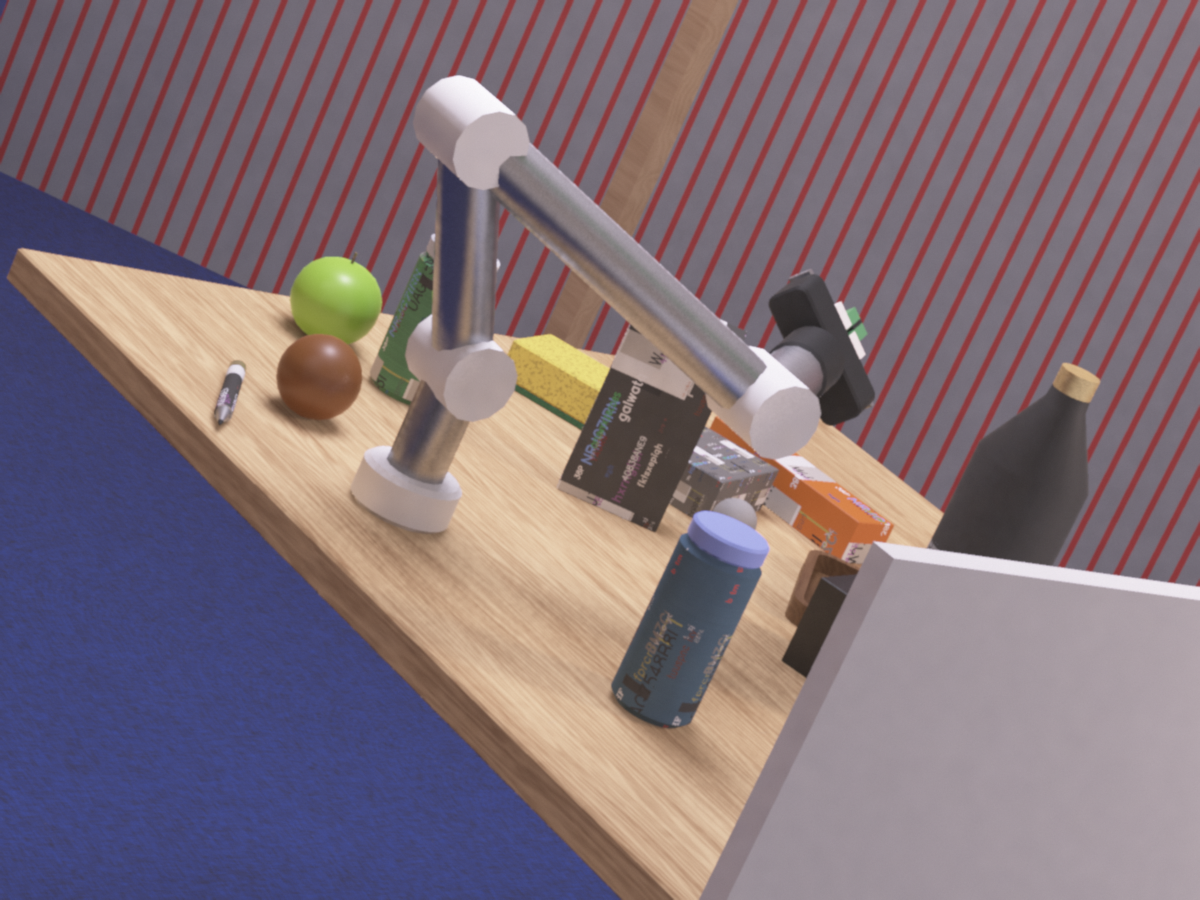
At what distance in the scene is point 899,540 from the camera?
3.043 meters

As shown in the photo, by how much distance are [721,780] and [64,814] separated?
4.380 ft

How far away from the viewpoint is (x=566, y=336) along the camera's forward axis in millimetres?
4283

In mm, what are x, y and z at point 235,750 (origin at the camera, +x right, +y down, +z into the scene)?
(-404, 333, 3828)

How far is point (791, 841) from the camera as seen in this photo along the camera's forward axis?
2098mm

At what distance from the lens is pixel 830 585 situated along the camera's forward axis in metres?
2.593

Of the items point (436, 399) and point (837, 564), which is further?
point (837, 564)

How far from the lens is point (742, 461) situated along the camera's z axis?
114.68 inches

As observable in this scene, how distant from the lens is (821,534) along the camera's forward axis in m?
2.923

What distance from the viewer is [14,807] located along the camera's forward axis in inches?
137.11

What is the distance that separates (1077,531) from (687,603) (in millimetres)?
3040

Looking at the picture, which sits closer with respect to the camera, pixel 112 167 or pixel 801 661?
pixel 801 661

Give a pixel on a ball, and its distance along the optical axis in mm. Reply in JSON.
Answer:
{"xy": [319, 377], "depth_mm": 2636}

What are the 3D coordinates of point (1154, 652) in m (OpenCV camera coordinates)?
(0.357, 0.130, 2.219)

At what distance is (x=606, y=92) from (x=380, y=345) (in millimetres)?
2383

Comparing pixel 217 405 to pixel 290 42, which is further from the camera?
pixel 290 42

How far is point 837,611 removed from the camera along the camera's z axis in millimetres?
2590

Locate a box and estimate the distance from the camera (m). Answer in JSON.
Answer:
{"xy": [638, 434], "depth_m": 2.754}

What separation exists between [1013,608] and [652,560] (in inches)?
25.01
